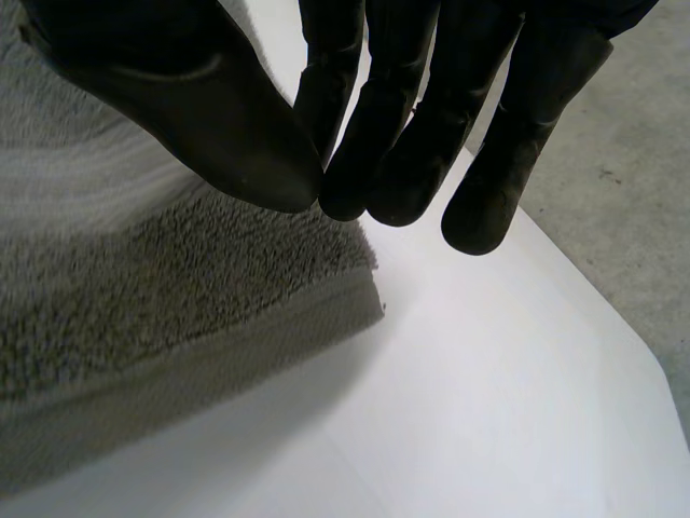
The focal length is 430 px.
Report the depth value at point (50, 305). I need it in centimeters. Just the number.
12.0

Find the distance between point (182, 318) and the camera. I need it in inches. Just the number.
5.6

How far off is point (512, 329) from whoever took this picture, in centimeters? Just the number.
30.0

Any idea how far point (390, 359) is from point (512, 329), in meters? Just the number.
0.143

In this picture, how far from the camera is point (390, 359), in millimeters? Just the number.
197

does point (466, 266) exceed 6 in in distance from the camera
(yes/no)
Yes

